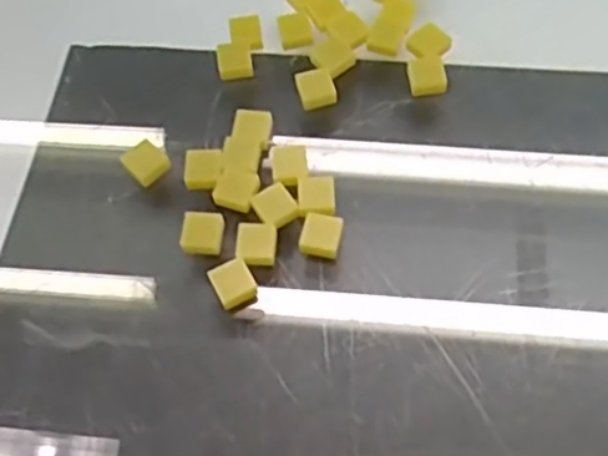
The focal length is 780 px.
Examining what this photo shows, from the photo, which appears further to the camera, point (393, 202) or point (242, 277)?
point (393, 202)

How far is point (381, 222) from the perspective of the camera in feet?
3.447

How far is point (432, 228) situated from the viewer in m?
1.050

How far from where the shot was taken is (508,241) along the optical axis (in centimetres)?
103.7

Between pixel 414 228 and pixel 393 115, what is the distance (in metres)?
0.335

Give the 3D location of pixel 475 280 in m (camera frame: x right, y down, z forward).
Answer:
(0.233, 0.072, 1.059)

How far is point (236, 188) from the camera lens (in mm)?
223

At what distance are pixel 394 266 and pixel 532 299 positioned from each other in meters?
0.189

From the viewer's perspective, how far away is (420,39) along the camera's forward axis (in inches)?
9.60

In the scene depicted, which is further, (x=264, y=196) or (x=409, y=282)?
(x=409, y=282)

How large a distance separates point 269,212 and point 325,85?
1.83 inches

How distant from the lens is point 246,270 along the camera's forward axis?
8.34 inches

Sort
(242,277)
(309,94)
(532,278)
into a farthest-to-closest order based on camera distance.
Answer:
(532,278), (309,94), (242,277)

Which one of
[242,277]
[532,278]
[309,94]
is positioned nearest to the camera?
[242,277]

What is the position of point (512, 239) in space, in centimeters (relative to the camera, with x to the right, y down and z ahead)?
(27.8, 1.6, 103.6)

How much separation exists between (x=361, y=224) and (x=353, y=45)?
31.97 inches

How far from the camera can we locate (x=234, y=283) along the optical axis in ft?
0.691

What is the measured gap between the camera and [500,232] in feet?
3.418

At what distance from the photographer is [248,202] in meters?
0.221

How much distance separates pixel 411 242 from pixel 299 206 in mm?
850

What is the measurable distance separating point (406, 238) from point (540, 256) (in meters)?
0.178

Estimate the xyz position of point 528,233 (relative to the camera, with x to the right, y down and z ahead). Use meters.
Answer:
(0.299, 0.007, 1.034)

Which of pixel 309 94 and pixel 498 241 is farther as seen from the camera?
pixel 498 241
